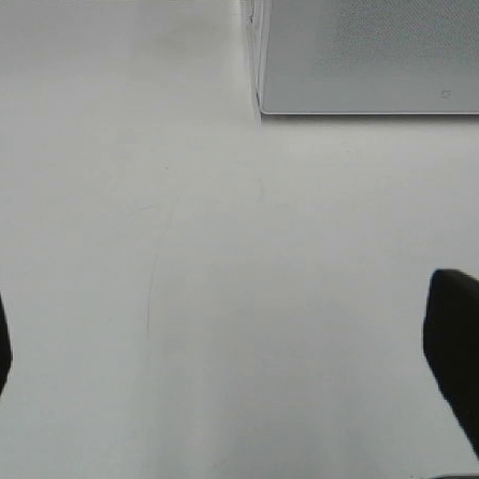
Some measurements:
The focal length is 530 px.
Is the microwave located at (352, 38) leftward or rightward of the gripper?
right
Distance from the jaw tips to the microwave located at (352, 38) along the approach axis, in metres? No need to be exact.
0.41
